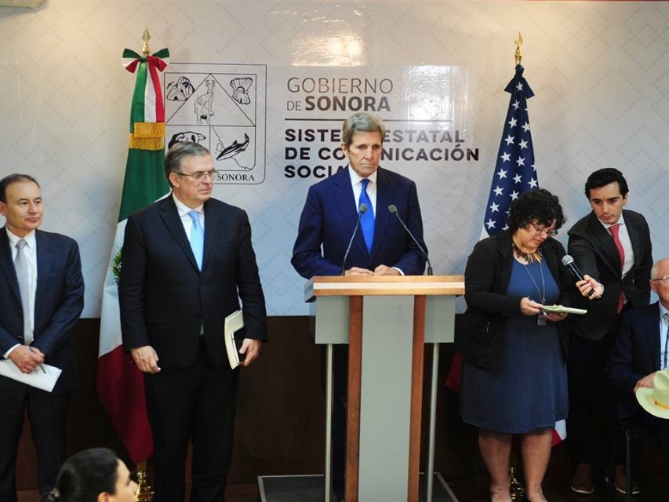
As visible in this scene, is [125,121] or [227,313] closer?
[227,313]

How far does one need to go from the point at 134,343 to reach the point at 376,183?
142cm

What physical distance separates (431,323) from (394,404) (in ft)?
1.28

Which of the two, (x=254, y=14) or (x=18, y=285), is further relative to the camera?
(x=254, y=14)

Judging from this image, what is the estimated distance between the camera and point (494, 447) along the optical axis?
15.5ft

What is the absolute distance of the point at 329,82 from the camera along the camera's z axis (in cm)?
558

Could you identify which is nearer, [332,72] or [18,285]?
[18,285]

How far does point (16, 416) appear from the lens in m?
4.49

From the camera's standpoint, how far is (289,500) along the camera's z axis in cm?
467

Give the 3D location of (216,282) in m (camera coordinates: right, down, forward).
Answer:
(-0.54, 0.14, 4.37)

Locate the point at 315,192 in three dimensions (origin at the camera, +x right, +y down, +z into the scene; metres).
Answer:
(-0.09, -0.29, 4.75)

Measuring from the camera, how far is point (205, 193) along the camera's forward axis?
14.3ft

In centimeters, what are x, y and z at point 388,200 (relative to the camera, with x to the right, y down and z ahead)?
(27, -25, 474)

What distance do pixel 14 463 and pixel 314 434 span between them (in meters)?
1.81

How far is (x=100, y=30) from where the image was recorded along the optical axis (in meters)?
5.41

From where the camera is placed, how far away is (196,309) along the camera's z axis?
433 centimetres

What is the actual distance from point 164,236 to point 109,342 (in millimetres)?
1112

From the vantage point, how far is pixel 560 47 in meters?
5.72

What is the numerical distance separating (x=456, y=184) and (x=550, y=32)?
107 cm

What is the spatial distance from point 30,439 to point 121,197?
149 cm

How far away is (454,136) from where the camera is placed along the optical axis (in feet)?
18.6
